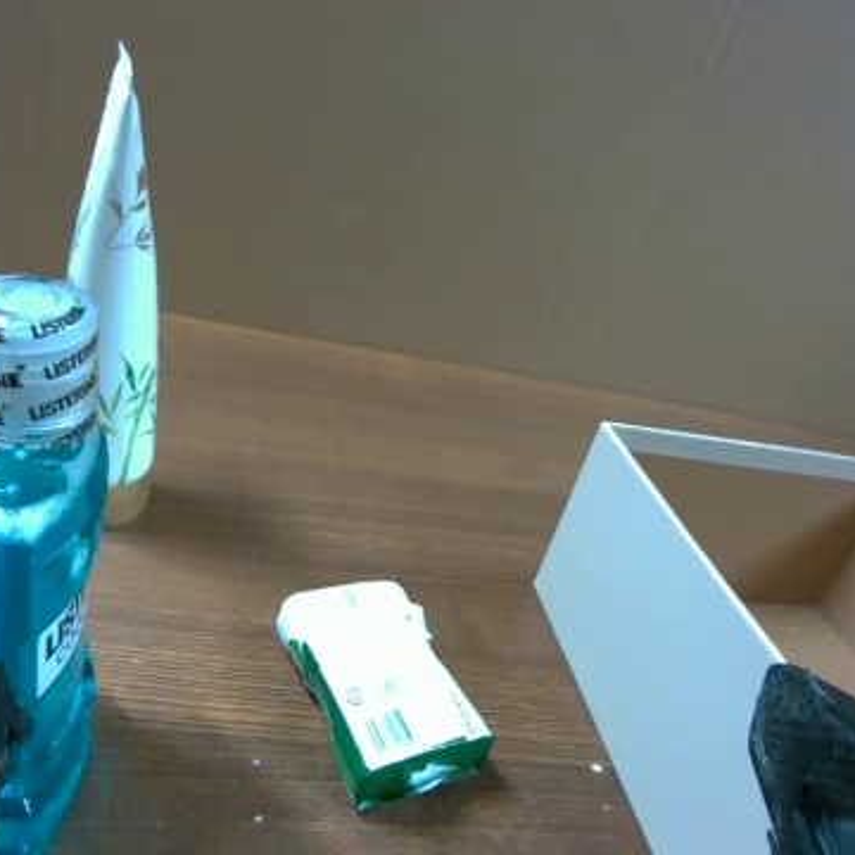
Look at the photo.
(1) Taking the camera as the origin, where is the green-and-white soap packet? Express it as x, y, z in metres along x right, y down, z forward.
Solution: (0.010, 0.110, 0.273)
